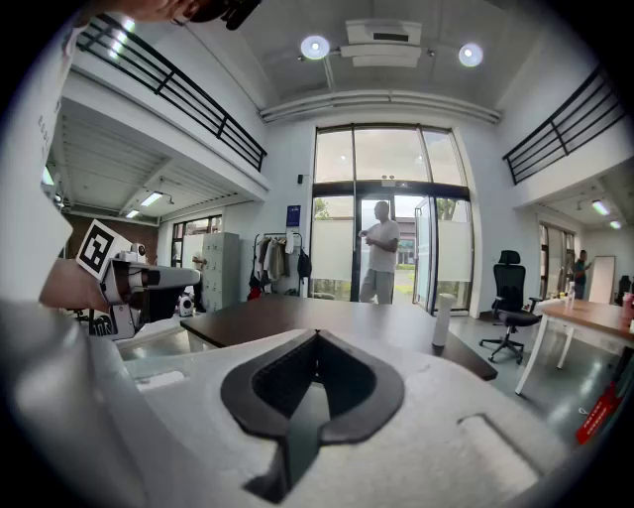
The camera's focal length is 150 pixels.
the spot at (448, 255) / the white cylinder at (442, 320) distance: 2.9 m.
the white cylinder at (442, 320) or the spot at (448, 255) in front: The white cylinder at (442, 320).
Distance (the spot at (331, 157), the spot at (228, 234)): 2.8 m.
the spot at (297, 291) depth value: 2.7 m.
